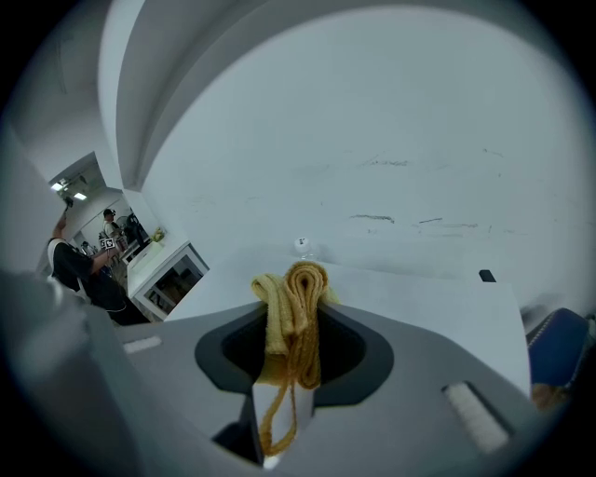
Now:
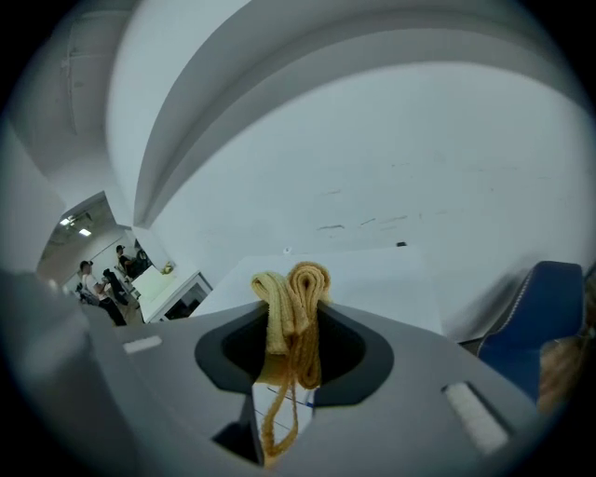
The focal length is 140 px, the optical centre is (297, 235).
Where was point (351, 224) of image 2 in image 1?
[405, 218]
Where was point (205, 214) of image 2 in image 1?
[191, 177]
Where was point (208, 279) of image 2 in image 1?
[198, 252]
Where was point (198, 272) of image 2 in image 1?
[188, 243]
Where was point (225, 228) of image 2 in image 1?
[215, 197]
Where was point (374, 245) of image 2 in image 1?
[423, 253]
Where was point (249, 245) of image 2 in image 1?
[244, 222]
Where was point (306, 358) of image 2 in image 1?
on the gripper
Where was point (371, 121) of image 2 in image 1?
out of view
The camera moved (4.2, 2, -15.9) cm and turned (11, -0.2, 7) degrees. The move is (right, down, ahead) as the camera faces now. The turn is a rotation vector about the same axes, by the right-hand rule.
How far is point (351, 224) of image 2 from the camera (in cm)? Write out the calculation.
Same point in image 1: (405, 218)
Lens distortion: too large to triangulate
Estimated depth ≈ 38.0 cm
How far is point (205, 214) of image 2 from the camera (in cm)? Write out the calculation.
Same point in image 1: (191, 177)
Lens distortion: too large to triangulate
Estimated depth ≈ 62.9 cm
